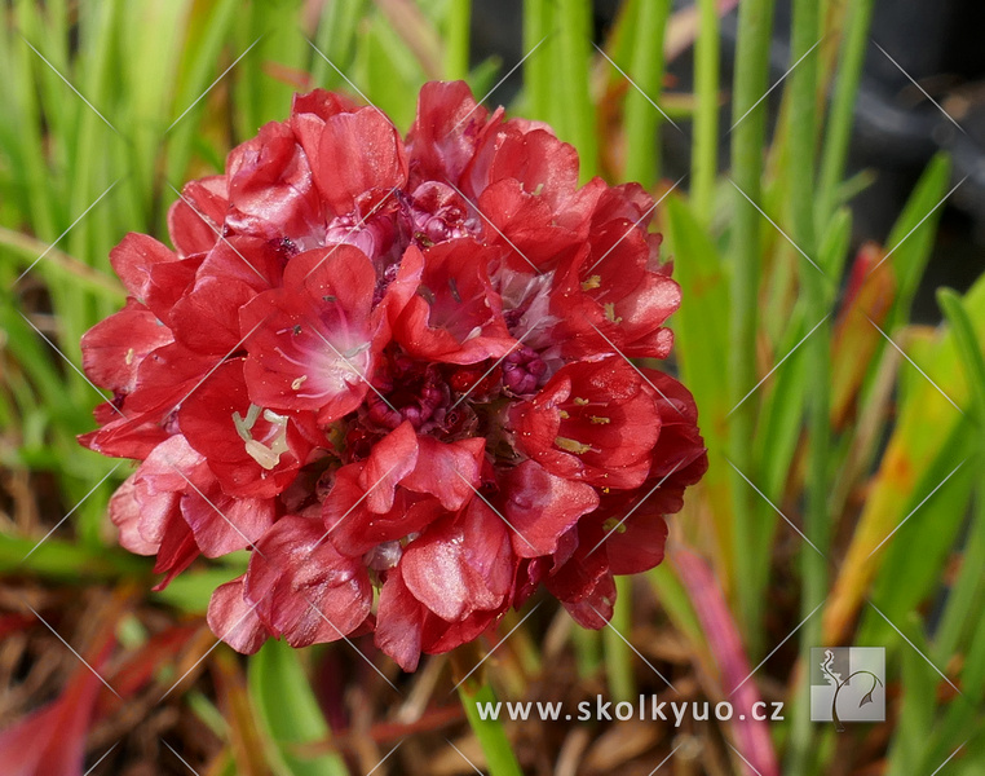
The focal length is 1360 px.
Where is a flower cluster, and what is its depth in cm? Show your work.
Pixel: (397, 378)
Edge pixels: (97, 383), (671, 378)
Span in pixels = √((671 - 97)² + (383 - 378)²) = 574 px
Actual span ≈ 4.0 cm
Distance = focal length × actual span / span in pixels = 1360 × 4.0 / 574 = 9.5 cm
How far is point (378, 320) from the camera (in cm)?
9.1
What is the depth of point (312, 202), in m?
0.098
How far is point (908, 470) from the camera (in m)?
0.134
